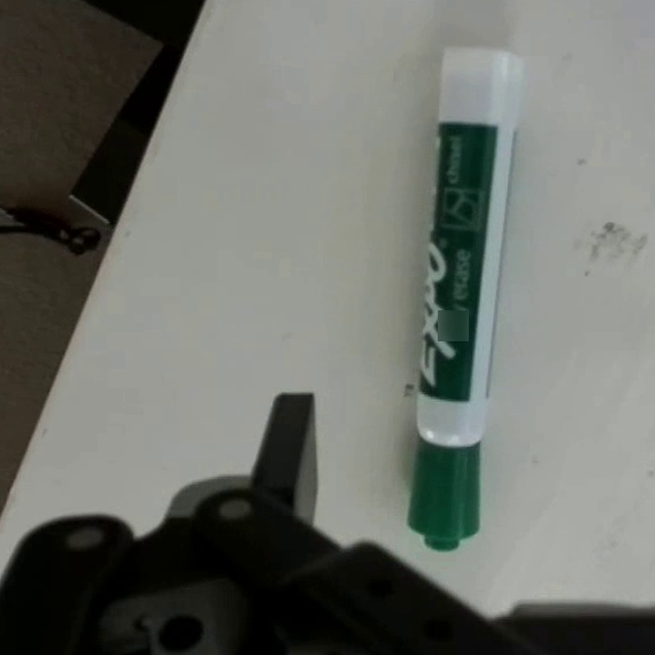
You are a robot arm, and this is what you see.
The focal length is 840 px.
Q1. How much length does the marker at pixel [482, 78] have (cm)? Answer in JSON.
A1. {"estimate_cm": 11.9}

Q2. How far is the marker at pixel [482, 78] from where the picture was taken (cm)? Answer in JSON.
A2. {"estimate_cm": 18.7}

Q3. Teleop here, how wide is the marker at pixel [482, 78] so I can set the jaws (cm)? Answer in JSON.
A3. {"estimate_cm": 1.7}

